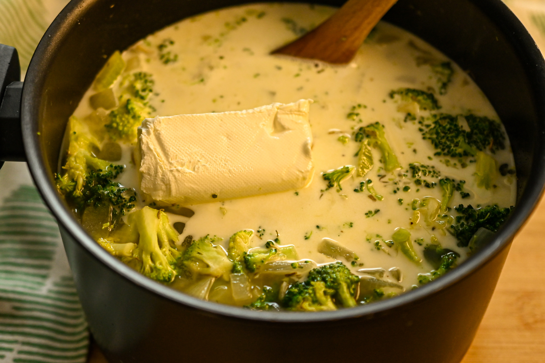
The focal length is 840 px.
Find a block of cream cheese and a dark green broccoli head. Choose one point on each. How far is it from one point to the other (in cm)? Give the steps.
Block of cream cheese: at (225, 153), depth ≈ 43.1 cm
Dark green broccoli head: at (460, 136), depth ≈ 46.2 cm
Offset across the image ≈ 12.7 cm
Depth offset = 46.2 − 43.1 = 3.1 cm
Straight-line distance = √(offset across the image² + depth offset²) = √(12.7² + 3.1²) = 13.1 cm
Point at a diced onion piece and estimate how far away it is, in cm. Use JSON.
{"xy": [287, 267], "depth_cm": 40.5}
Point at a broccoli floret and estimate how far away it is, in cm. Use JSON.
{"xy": [91, 176], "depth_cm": 43.6}
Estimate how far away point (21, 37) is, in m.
0.531
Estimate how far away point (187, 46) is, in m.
0.519
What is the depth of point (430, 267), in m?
0.412
